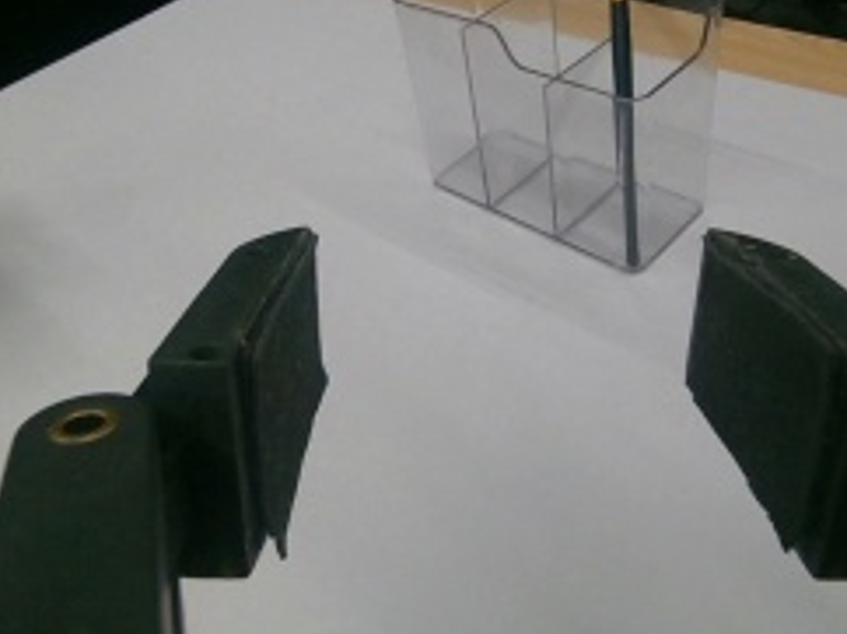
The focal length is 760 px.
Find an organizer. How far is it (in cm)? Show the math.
Pixel: (502, 15)
Endpoints: (413, 82), (709, 138)
Span in the image = √((709 − 413)² + (138 − 82)²) = 301 px
Actual span ≈ 13.4 cm
Depth = focal length × actual span ÷ span in the image = 760 × 13.4 ÷ 301 = 33.8 cm
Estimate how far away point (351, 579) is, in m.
0.249
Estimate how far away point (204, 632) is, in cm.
24.3
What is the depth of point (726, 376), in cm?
9.5
